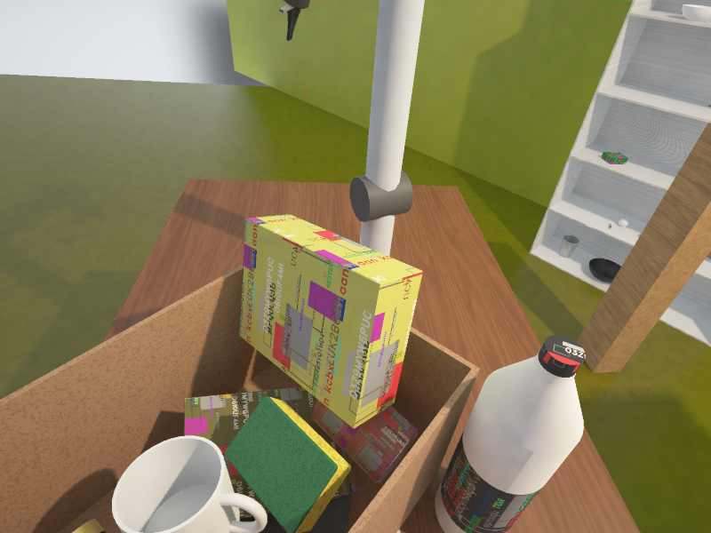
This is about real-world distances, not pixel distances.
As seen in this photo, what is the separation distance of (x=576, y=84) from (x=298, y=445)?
2599 millimetres

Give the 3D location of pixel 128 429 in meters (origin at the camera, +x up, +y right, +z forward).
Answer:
(-0.191, -0.266, 0.481)

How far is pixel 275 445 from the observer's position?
399mm

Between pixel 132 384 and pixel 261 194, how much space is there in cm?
71.4

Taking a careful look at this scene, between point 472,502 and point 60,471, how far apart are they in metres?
0.43

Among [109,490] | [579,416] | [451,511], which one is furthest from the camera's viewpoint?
[109,490]

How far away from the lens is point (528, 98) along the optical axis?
2.52 metres

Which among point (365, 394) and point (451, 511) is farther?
point (451, 511)

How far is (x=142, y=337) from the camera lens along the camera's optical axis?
0.44 metres

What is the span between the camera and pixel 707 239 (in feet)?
4.12

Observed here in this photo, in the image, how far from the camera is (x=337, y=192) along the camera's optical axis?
3.694ft

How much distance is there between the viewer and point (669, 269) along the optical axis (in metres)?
1.33

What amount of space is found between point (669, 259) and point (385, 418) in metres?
1.30

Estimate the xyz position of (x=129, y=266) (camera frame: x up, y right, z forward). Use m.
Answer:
(-0.002, -1.097, 1.994)

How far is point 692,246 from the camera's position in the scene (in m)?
1.27

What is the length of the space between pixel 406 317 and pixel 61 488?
1.359ft

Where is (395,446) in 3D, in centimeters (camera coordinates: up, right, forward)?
(-19.2, 4.3, 43.9)

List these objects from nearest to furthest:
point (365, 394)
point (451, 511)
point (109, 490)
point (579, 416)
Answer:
point (579, 416) < point (365, 394) < point (451, 511) < point (109, 490)

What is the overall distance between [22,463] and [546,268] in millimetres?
2248

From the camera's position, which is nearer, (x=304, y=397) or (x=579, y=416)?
(x=579, y=416)

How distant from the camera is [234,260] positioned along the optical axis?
34.21 inches

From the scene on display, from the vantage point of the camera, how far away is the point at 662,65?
69.51 inches

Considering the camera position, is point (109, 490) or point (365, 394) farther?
point (109, 490)
